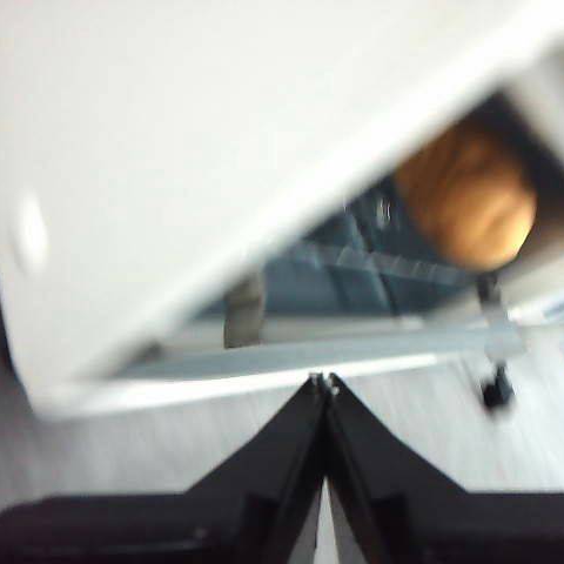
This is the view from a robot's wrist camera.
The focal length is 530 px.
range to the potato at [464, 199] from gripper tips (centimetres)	20.4
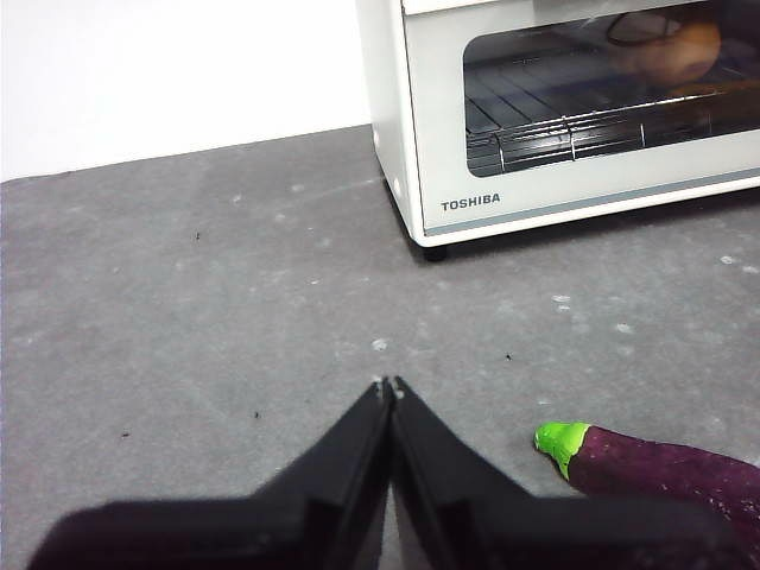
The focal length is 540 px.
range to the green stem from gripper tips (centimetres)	14.4
